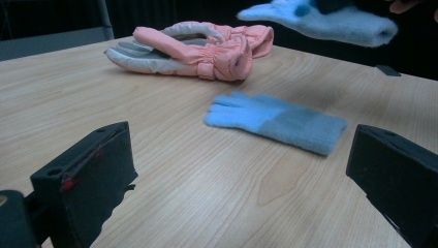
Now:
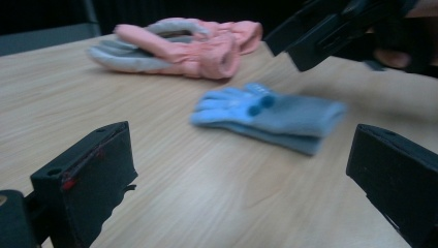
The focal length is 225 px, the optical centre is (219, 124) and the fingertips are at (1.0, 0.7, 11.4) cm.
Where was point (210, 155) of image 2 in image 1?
[224, 153]
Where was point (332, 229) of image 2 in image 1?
[345, 229]
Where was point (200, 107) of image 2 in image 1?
[215, 108]
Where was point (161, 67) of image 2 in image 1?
[176, 68]
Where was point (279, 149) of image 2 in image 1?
[293, 149]
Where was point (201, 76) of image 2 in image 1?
[215, 78]
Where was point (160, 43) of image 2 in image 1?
[175, 46]
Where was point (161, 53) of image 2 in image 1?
[176, 55]
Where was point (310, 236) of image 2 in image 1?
[323, 234]
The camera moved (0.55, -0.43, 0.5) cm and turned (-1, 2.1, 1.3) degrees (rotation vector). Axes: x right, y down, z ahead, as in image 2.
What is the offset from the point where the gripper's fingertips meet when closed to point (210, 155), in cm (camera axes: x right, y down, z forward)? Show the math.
Match in image 1: (224, 153)
Lens distortion: small
With the camera's turn undone = (224, 153) rotated by (1, -2.1, -1.3) degrees = (216, 149)
Shift in x = 216 - 210 = 6 px, too small to triangulate
Depth ≈ 19.1 cm
Right of the camera = (x - centre x) × depth / focal length = (210 - 219) × 19.1 / 225 = -0.8 cm
Down from the camera = (y - centre y) × depth / focal length = (155 - 124) × 19.1 / 225 = 2.6 cm
From the fingertips = (right, down, depth) - fingertips = (-0.8, 2.6, 19.1) - (1.0, 0.7, 11.4) = (-1.8, 1.9, 7.7) cm
Between the fingers? no
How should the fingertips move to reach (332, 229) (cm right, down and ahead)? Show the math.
Match in image 1: (345, 229)
Lens distortion: small
With the camera's turn undone = (345, 229) rotated by (1, -2.1, -1.3) degrees = (336, 220)
Shift in y = 220 - 229 = -9 px, too small to triangulate
Depth ≈ 13.8 cm
Right of the camera = (x - centre x) × depth / focal length = (332 - 219) × 13.8 / 225 = 6.9 cm
Down from the camera = (y - centre y) × depth / focal length = (229 - 124) × 13.8 / 225 = 6.4 cm
From the fingertips = (right, down, depth) - fingertips = (6.9, 6.4, 13.8) - (1.0, 0.7, 11.4) = (5.9, 5.7, 2.4) cm
Between the fingers? no
